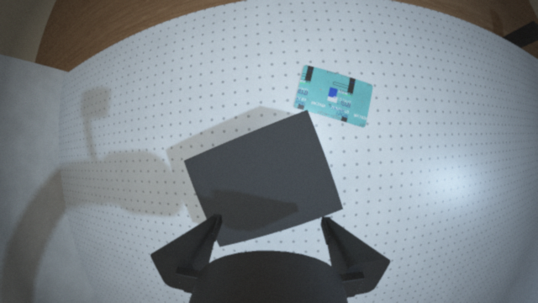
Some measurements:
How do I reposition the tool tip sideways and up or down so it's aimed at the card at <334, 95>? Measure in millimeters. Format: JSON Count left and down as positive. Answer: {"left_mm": -69, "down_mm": -96}
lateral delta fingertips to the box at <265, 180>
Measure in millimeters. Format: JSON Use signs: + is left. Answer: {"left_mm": 7}
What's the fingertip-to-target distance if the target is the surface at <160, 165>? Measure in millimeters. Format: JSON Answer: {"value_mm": 178}
